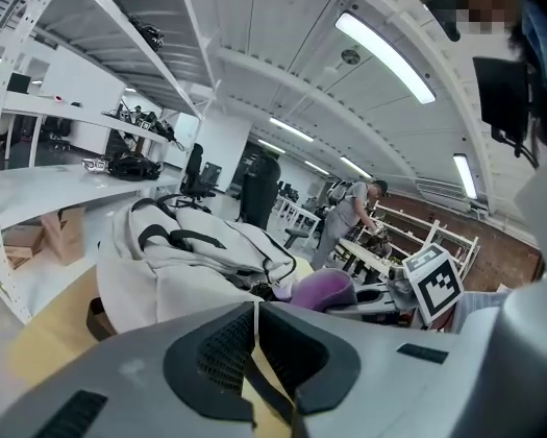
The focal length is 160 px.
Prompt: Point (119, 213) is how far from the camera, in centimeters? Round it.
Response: 24

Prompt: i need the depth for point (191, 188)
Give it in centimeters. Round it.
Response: 225

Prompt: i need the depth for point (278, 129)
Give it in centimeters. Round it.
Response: 483

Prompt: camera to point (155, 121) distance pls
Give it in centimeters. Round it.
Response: 92

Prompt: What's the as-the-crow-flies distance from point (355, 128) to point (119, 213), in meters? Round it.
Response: 3.62

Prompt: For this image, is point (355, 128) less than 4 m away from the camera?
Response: Yes

